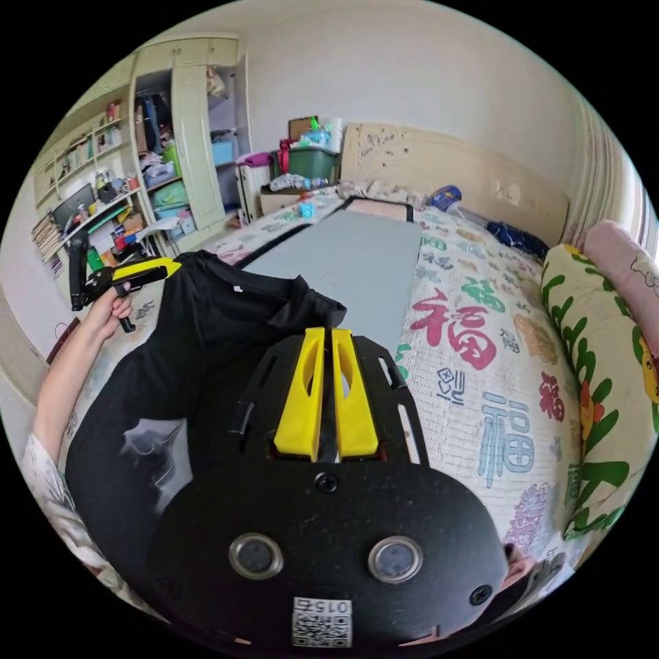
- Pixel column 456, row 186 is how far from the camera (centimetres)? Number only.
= 124.2
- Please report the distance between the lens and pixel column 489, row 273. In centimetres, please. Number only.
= 65.4
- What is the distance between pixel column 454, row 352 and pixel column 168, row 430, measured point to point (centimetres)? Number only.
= 60.2
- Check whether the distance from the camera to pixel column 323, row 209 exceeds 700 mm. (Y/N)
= Y
